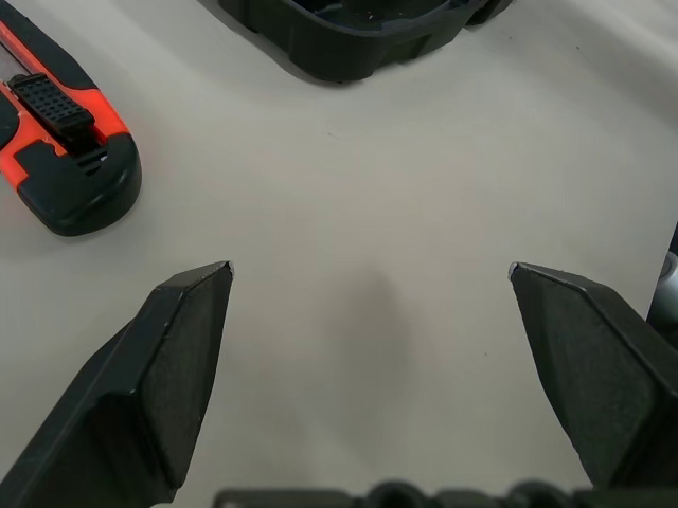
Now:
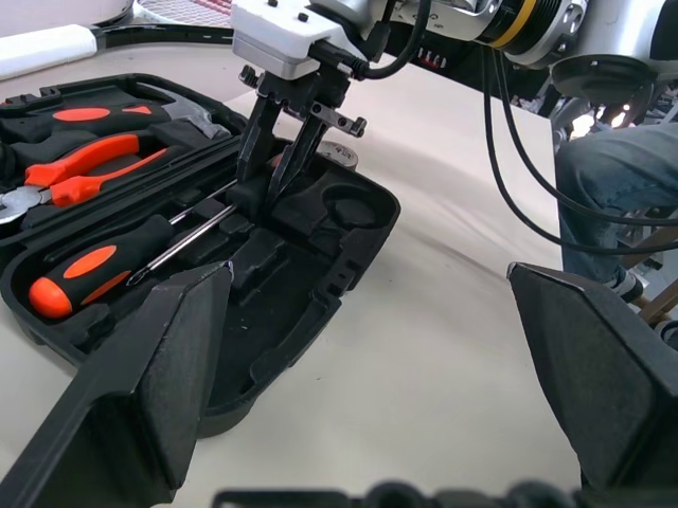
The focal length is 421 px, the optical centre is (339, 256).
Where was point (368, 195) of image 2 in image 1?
out of view
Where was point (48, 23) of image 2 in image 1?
out of view
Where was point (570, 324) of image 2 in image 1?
on the gripper
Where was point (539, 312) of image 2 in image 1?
on the gripper
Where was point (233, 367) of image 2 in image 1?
[338, 21]
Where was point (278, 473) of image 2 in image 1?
[362, 128]
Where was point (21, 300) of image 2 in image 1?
out of view
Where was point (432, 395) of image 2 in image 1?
[536, 136]
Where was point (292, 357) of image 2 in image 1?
[401, 33]
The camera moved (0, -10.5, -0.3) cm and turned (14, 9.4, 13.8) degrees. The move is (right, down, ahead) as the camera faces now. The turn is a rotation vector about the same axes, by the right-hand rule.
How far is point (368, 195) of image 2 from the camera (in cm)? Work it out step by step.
Same point in image 1: out of view, so can't triangulate
Depth ≈ 33.7 cm
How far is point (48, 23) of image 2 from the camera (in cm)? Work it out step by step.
Same point in image 1: out of view, so can't triangulate
Depth ≈ 40.3 cm
